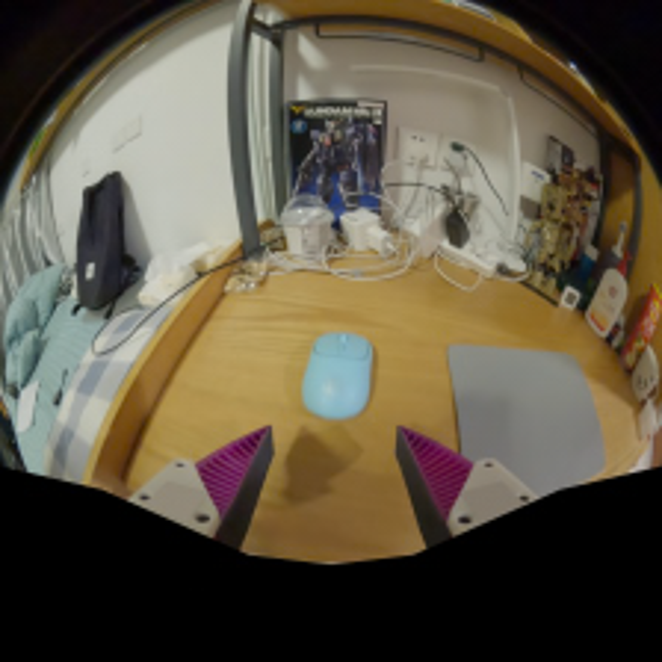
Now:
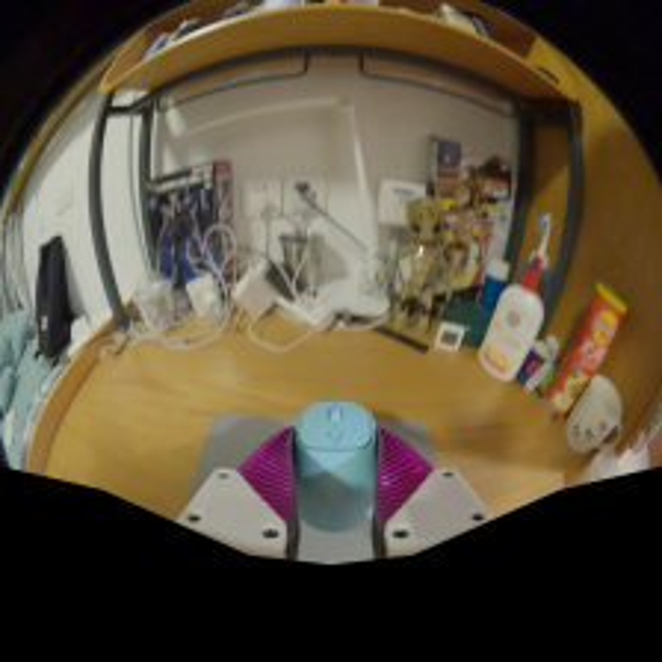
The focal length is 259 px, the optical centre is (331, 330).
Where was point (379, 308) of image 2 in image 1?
[521, 266]
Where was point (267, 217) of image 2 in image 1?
[421, 166]
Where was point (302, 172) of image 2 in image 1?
[458, 135]
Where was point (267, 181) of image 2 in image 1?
[425, 133]
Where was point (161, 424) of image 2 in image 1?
[384, 360]
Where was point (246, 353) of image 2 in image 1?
[437, 289]
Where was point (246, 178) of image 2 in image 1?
[404, 125]
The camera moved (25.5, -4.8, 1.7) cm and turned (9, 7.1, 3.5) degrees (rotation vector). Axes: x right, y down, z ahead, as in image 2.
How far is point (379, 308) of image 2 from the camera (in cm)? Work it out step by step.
Match in image 1: (521, 266)
Lens distortion: too large to triangulate
Depth by eye ≈ 48.7 cm
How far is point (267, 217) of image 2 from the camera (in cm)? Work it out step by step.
Match in image 1: (421, 166)
Lens distortion: too large to triangulate
Depth by eye ≈ 51.0 cm
